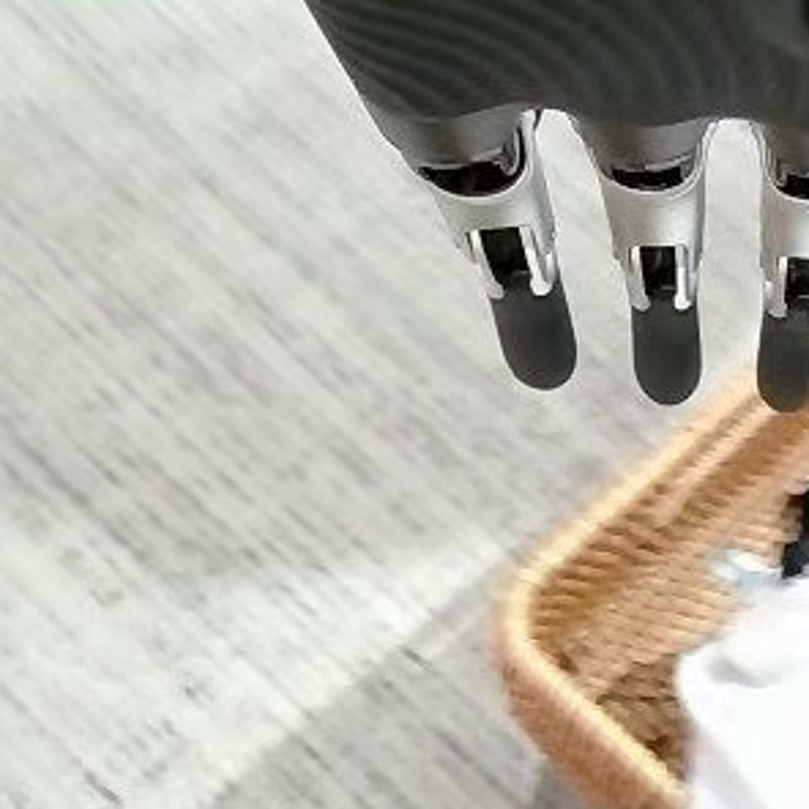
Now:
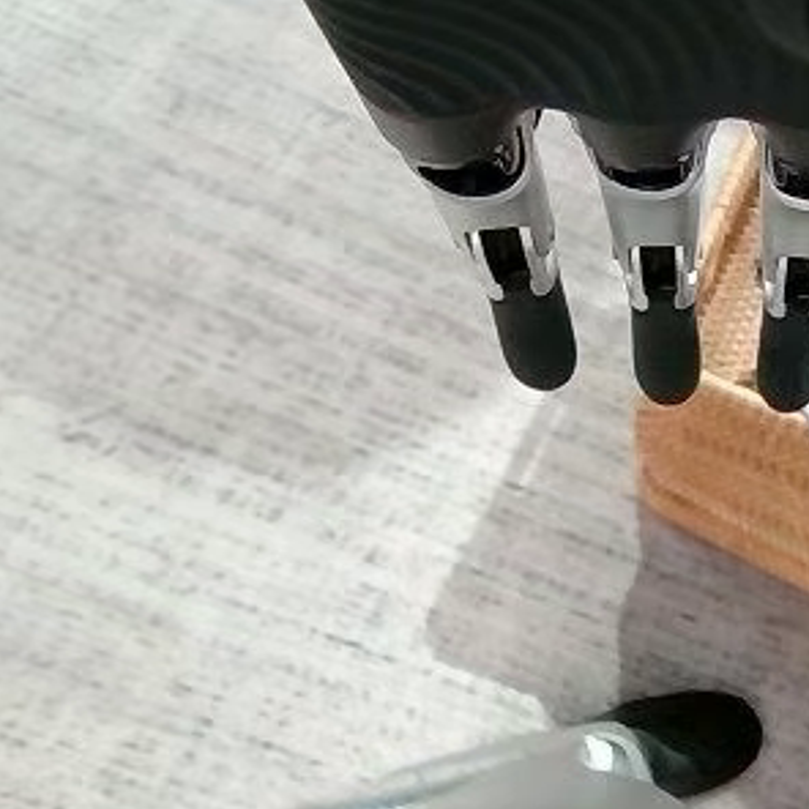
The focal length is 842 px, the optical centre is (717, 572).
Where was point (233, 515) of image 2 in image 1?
[63, 582]
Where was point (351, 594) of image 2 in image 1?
[144, 730]
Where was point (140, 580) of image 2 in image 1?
out of view
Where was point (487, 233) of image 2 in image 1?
on the gripper
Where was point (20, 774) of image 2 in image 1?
out of view
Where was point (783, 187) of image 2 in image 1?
on the gripper
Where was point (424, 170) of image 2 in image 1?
on the gripper
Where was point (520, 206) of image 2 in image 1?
on the gripper
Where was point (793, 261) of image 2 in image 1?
on the gripper
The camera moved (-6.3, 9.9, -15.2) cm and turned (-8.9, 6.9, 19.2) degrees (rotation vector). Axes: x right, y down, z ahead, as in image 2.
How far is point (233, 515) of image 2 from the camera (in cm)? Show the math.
Match in image 1: (63, 582)
Lens distortion: small
With the camera's turn undone = (63, 582) rotated by (8.9, -6.9, -19.2) degrees = (-84, 702)
Disparity in x = -84 - 233 = -317 px
Pixels from centre = -84 - 717 = -801 px
Depth = (focal length · move right - pixels from centre · move ahead) / disparity = (842 · (-6.3) - (-801) · (-15.2)) / (-317) = (-5304.6 - 12175.2) / (-317) = -17479.8 / (-317) = 55.1 cm
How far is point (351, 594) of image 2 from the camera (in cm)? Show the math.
Match in image 1: (144, 730)
Lens distortion: small
With the camera's turn undone = (144, 730) rotated by (8.9, -6.9, -19.2) degrees = (78, 813)
Disparity in x = 78 - 351 = -273 px
Pixels from centre = 78 - 717 = -639 px
Depth = (focal length · move right - pixels from centre · move ahead) / disparity = (842 · (-6.3) - (-639) · (-15.2)) / (-273) = (-5304.6 - 9712.8) / (-273) = -15017.4 / (-273) = 55.0 cm
